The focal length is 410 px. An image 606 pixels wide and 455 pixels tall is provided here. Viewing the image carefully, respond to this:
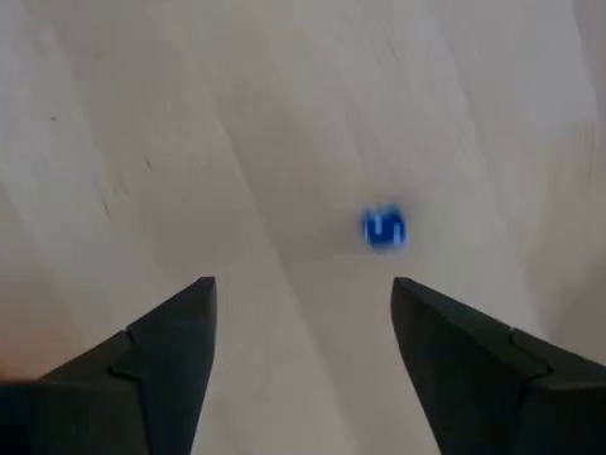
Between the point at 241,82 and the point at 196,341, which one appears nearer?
the point at 196,341

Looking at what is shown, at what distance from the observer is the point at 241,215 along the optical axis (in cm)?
16.5

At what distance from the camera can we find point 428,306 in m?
0.089

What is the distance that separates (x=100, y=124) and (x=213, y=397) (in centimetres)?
12.4

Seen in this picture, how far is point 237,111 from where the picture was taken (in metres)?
0.158

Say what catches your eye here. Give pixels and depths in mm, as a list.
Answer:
- tiny blue die (384, 228): 167 mm

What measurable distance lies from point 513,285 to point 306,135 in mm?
106

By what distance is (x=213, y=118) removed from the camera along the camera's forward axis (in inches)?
6.21

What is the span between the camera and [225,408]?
17.9cm

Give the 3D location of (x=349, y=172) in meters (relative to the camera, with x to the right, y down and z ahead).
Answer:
(0.018, -0.022, 0.165)

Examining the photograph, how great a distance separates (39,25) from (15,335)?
0.419 feet

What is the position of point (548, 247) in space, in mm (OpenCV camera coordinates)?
(100, 8, 175)

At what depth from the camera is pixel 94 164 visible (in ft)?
0.517

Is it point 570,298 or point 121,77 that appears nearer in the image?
point 121,77

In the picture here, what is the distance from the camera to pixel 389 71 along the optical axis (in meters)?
0.159

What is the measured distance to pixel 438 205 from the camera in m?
0.169

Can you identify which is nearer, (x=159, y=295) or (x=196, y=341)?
(x=196, y=341)

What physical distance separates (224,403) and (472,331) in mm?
135
